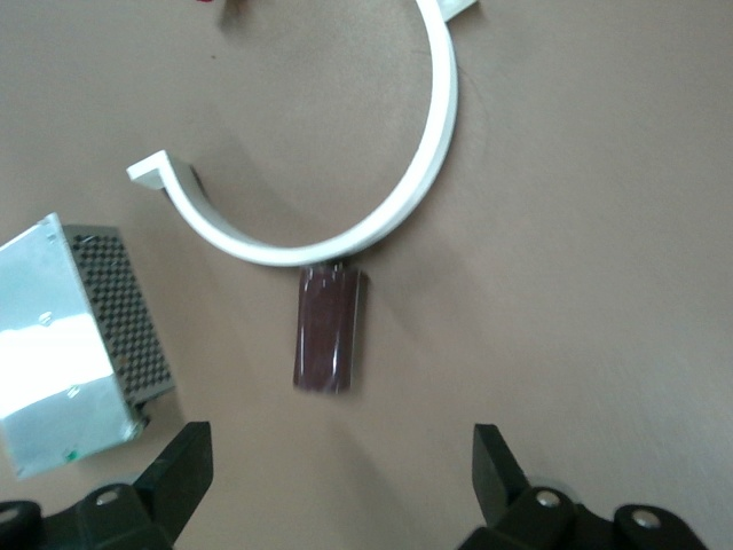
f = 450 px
For the grey metal box located at x=71, y=344 to end up at the brown block located at x=329, y=329, does it shift right or left?

right

Relative to the grey metal box located at x=71, y=344, where is the white curved bracket located at x=392, y=215 along the camera's left/right, up/down and forward/back axes? Use centimetres.

right 17.5, up 6.5 and back 3.9

Would the brown block located at x=329, y=329 be narrow enough for fingers opened to 4.7 cm? True or false?

True

In image coordinates, must the white curved bracket located at x=392, y=215 move up or down to reach the brown block located at x=329, y=329?

down

